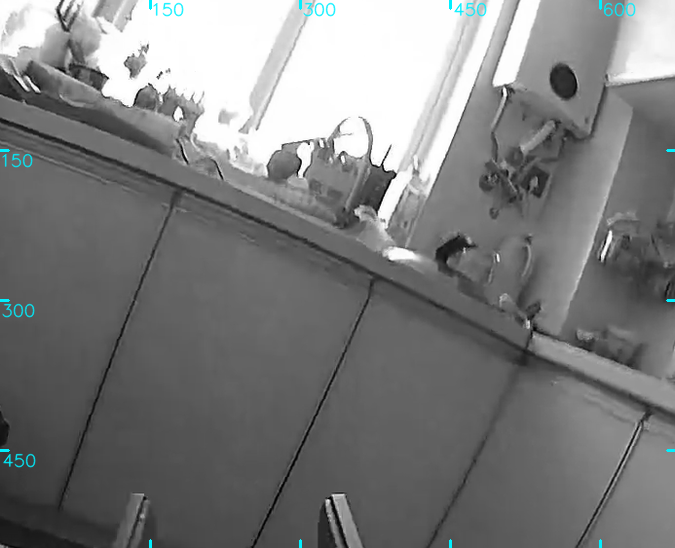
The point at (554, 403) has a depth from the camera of 111 cm.
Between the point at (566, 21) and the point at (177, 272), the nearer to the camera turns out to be the point at (177, 272).
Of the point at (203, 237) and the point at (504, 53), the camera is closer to the point at (203, 237).
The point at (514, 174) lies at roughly 174 cm from the camera.
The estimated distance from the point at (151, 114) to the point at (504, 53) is 113 cm.
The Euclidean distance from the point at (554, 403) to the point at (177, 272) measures 75 cm.
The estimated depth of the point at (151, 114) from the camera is 114 cm.
